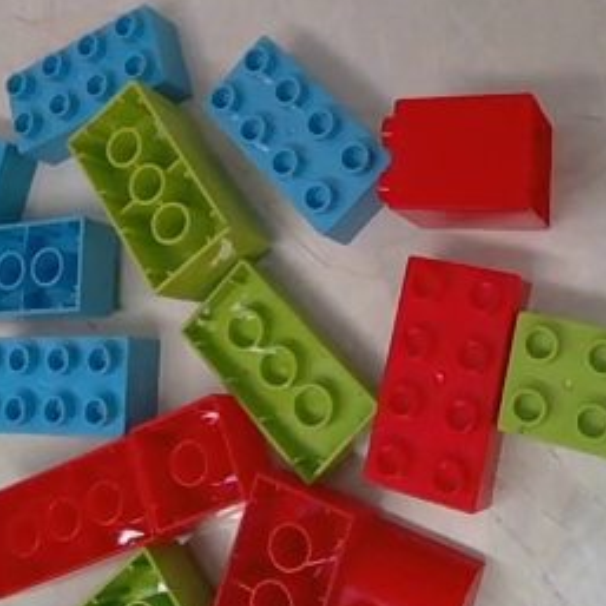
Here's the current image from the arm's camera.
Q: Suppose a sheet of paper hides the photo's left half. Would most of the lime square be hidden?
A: no
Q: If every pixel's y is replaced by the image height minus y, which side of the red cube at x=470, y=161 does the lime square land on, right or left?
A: right
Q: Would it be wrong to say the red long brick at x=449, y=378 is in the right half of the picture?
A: no
